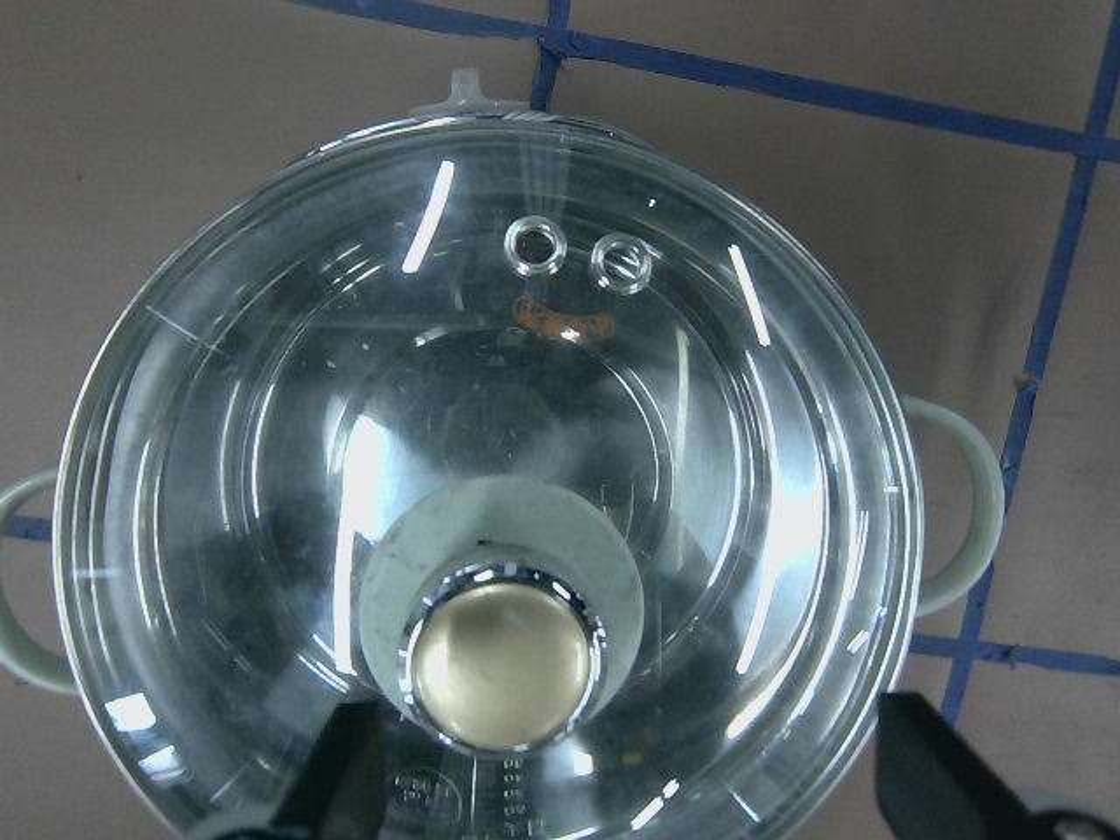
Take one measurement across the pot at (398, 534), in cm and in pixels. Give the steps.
True span ~ 23.3 cm
Edge pixels: (139, 295), (839, 775)
Apparent span = sqrt((839 - 139)**2 + (775 - 295)**2) = 849 px
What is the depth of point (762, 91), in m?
0.338
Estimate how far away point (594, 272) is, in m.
0.232
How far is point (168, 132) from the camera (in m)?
0.320
